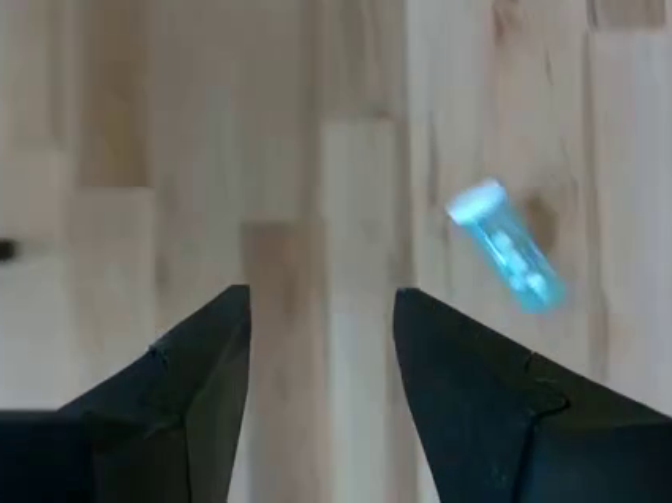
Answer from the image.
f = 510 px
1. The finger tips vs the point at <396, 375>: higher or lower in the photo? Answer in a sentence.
The finger tips are higher in the photo.
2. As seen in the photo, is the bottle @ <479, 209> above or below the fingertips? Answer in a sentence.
The bottle @ <479, 209> appears above the fingertips in the photo.
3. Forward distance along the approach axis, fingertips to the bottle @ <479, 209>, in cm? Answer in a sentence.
The approach-axis offset between the TCP and the bottle @ <479, 209> is 14.6 centimetres.
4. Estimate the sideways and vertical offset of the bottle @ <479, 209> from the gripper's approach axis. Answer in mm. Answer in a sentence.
To center the bottle @ <479, 209> on the tool axis, the gripper moves 87 millimetres right and 26 millimetres down.
